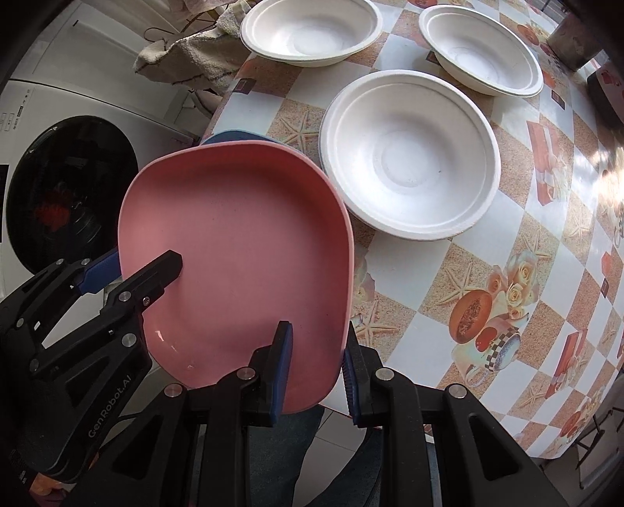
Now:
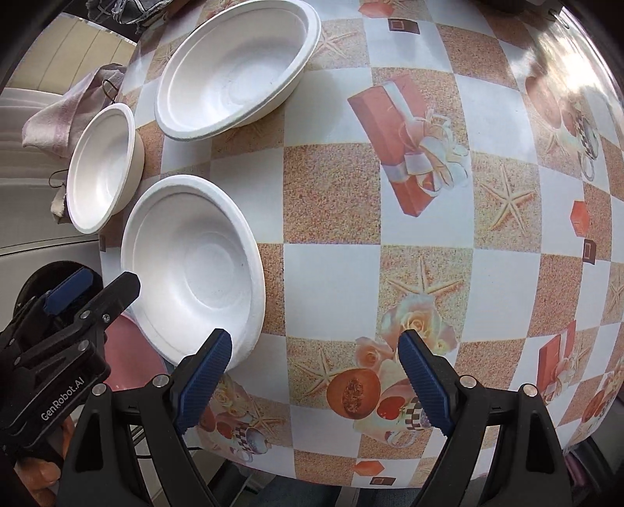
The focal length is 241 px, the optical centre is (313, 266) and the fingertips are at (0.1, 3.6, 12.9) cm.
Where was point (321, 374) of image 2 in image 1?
[460, 286]
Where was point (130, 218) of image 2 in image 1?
[370, 77]
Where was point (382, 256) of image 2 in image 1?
[523, 217]
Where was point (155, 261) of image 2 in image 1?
[359, 122]
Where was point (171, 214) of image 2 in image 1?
[407, 98]
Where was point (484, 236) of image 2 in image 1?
[565, 237]
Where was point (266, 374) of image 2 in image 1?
[416, 271]
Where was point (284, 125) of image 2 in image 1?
[492, 108]
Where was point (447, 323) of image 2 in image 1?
[538, 281]
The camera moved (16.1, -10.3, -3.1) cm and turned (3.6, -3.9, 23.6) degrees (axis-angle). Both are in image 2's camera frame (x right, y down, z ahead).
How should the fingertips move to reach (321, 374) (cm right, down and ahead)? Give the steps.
In image 1: (460, 286)
Lens distortion: too large to triangulate
Depth ≈ 17.7 cm
Right of the camera ≈ 0.6 cm
Down from the camera ≈ 8.6 cm
Offset = (right, down, depth) − fingertips = (0.6, 8.6, 17.7) − (0.1, 3.6, 12.9) = (0.5, 5.0, 4.8) cm
Would closing now pinch that exact spot? no
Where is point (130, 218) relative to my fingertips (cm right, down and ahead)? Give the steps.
In image 1: (370, 77)
Lens distortion: too large to triangulate
Depth ≈ 15.0 cm
Right of the camera ≈ -14.7 cm
Down from the camera ≈ -3.8 cm
Offset = (right, down, depth) − fingertips = (-14.7, -3.8, 15.0) − (0.1, 3.6, 12.9) = (-14.8, -7.4, 2.1) cm
Would closing now pinch that exact spot? no
